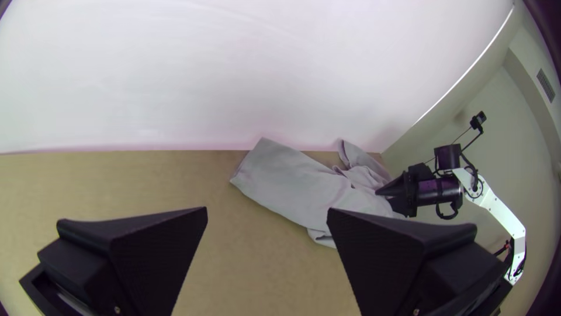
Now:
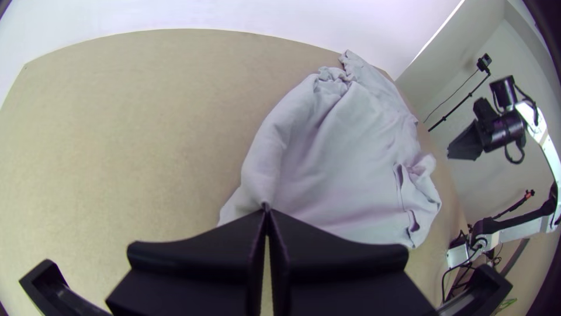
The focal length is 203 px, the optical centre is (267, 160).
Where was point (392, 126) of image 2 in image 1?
hidden
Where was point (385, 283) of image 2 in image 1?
on the gripper
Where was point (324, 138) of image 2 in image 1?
out of view
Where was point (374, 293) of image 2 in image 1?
on the gripper
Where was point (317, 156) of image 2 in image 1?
out of view
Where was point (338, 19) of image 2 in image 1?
[341, 114]
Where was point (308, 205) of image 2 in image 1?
out of view
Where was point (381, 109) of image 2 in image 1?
hidden
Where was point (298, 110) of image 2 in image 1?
out of view
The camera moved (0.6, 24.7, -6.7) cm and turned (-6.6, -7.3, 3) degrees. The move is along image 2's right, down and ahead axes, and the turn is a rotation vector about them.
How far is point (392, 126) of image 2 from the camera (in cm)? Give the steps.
Match in image 1: hidden, so can't triangulate
Depth ~ 38.0 cm
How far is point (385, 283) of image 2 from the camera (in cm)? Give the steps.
Match in image 1: it moves with the camera, so can't triangulate
Depth ~ 3.7 cm
